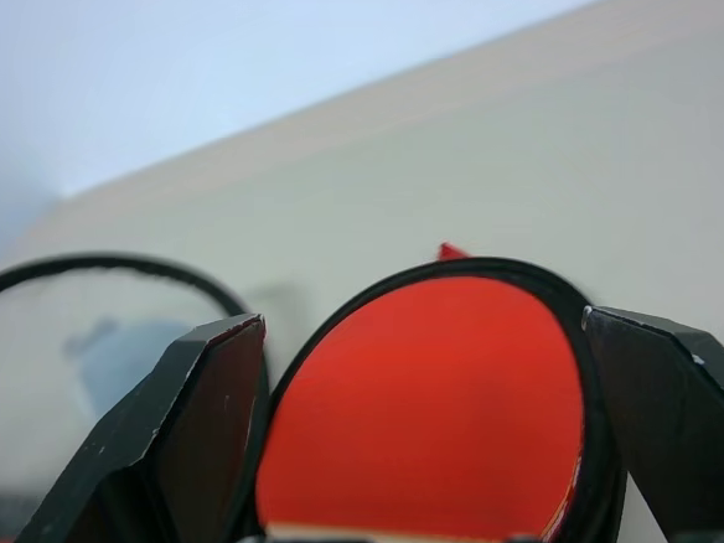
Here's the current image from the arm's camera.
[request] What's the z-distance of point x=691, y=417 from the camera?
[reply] ~6.8 centimetres
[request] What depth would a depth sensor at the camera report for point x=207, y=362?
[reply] ~7.3 centimetres
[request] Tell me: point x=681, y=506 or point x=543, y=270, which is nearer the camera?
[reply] point x=681, y=506
